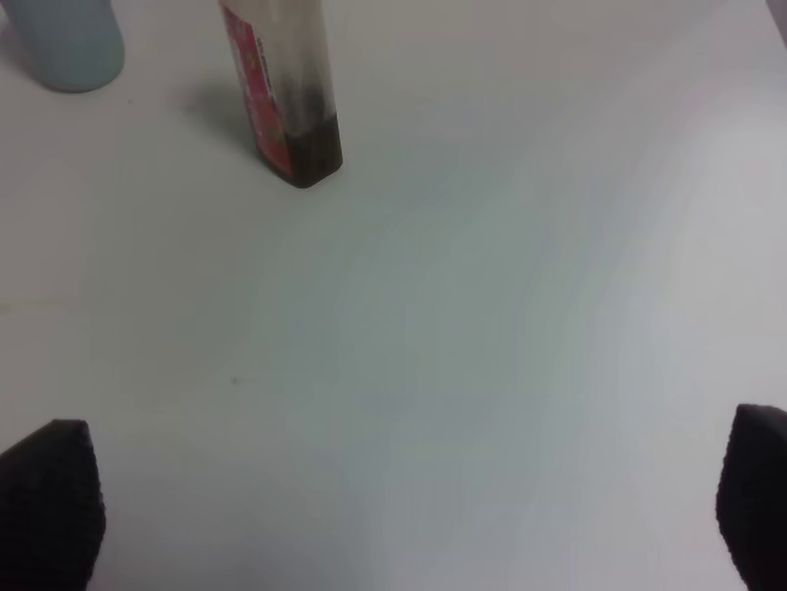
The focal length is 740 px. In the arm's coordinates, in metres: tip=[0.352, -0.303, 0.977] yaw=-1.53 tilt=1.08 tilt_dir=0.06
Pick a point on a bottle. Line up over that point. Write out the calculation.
Bottle: at (308, 132)
Where the gripper would land: below the picture
Error right in the picture ≈ -0.056 m
Error up in the picture ≈ 0.296 m
Picture right, in the arm's axes = (cos(yaw), sin(yaw)) = (cos(-1.53), sin(-1.53)) = (0.041, -0.999)
Picture up, in the arm's axes = (-sin(yaw), cos(yaw)) = (0.999, 0.041)
Move = error right * picture right + error up * picture up = -0.056 * (0.041, -0.999) + 0.296 * (0.999, 0.041) = (0.293, 0.068) m
New position = tip + move = (0.352, -0.303) + (0.293, 0.068) = (0.645, -0.235) m
Distance to move = sqrt(0.293^2 + 0.068^2) = 0.301 m
Already lined up (within 0.02 m)? 0.301 >= 0.02, so no
